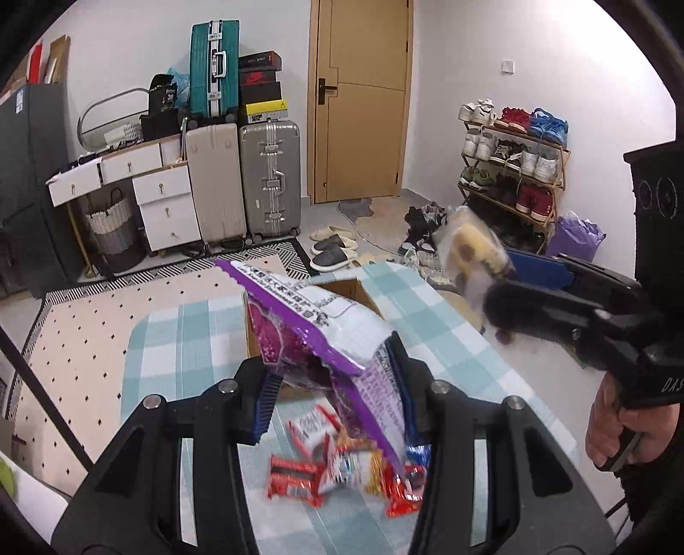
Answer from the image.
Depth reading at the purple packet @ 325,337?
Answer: Roughly 7.6 cm
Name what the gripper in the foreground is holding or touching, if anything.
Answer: A purple and white packet
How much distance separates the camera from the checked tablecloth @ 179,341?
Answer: Roughly 54.0 cm
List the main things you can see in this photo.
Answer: There are snack packets, a checked tablecloth, an open cardboard box, suitcases, a white desk with drawers, a door, a rug, shoes on a rack and on the floor, and black gripper hardware with a hand on it.
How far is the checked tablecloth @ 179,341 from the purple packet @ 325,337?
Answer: Roughly 61.4 cm
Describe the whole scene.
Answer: A wide-angle view shows a room with a table covered in a blue-green and white checked cloth, with an open box and a pile of small wrapped snacks on it. A black gripper is in the foreground with a purple and white packet, and another black device is held by a hand on the right. Behind the table are a patterned rug, a white desk, suitcases stacked with boxes, a tan door and a rack full of shoes.
